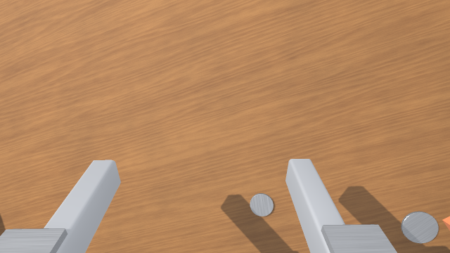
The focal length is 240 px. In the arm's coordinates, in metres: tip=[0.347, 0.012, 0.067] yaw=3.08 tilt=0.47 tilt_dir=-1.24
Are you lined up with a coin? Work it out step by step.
Coin: at (261, 204)
Where the gripper would land: (222, 150)
Offset right in the picture ≈ 0.035 m
Offset up in the picture ≈ -0.046 m
Picture right, in the arm's axes = (cos(yaw), sin(yaw)) = (cos(3.08), sin(3.08)) = (-0.998, 0.062)
Picture up, in the arm's axes = (-sin(yaw), cos(yaw)) = (-0.062, -0.998)
Move = offset right * picture right + offset up * picture up = 0.035 * (-0.998, 0.062) + (-0.046) * (-0.062, -0.998) = (-0.032, 0.048) m
New position = tip + move = (0.347, 0.012) + (-0.032, 0.048) = (0.315, 0.060) m
Distance to move = sqrt((-0.032)^2 + 0.048^2) = 0.058 m
Lined up (within 0.02 m)? 0.058 >= 0.02, so no
